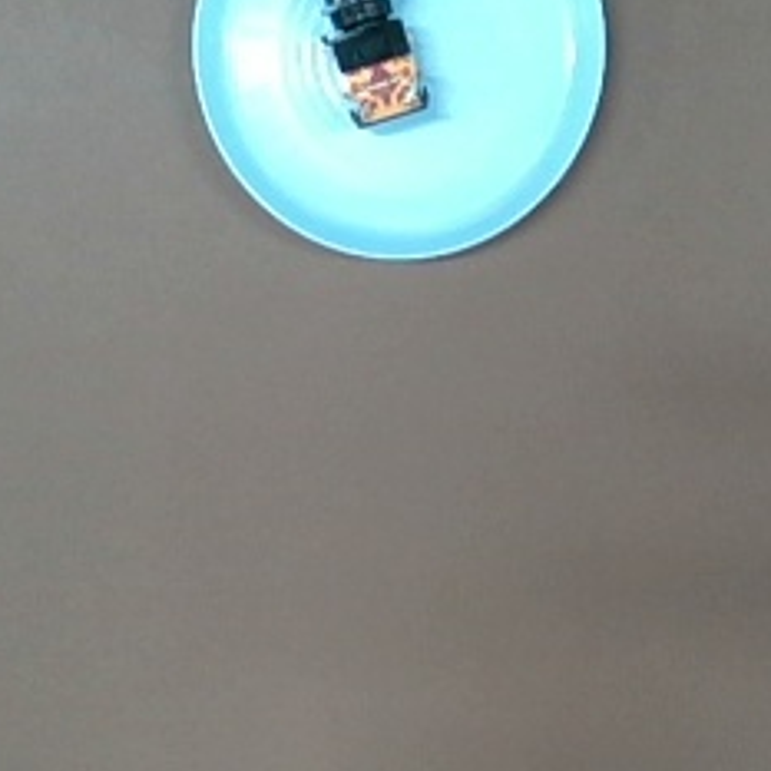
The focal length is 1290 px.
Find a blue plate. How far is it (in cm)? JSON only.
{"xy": [501, 8], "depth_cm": 58.2}
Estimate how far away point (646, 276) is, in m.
0.613
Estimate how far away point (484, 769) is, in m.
0.668
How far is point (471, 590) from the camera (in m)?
0.648
